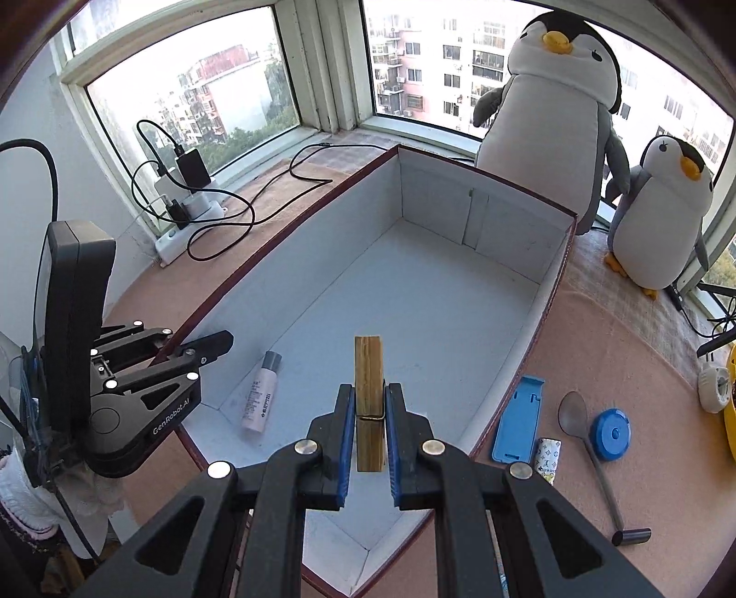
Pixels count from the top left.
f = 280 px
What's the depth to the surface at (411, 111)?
45.0 cm

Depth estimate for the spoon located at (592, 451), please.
17.4 cm

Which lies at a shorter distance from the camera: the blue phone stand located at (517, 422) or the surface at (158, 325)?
The blue phone stand located at (517, 422)

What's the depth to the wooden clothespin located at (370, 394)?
11.7 cm

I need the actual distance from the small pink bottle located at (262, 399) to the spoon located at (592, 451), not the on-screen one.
29.8 cm

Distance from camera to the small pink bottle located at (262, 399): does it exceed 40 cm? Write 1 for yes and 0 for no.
0

